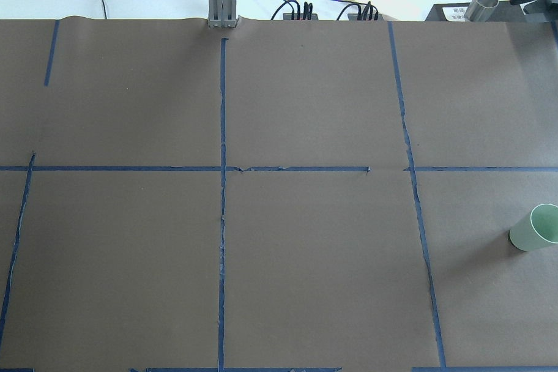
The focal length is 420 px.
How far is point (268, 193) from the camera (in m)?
0.88
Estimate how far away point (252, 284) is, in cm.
81.7
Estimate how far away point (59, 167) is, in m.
0.89
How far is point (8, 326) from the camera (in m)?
0.78
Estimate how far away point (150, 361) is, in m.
0.76
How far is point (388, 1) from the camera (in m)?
1.19
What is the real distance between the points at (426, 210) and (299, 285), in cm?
30.8
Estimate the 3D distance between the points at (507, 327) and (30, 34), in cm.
121.1
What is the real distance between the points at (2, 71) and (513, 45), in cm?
121.2
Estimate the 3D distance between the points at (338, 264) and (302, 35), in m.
0.57
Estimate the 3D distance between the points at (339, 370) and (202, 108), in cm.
61.0
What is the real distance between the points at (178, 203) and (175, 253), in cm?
10.7
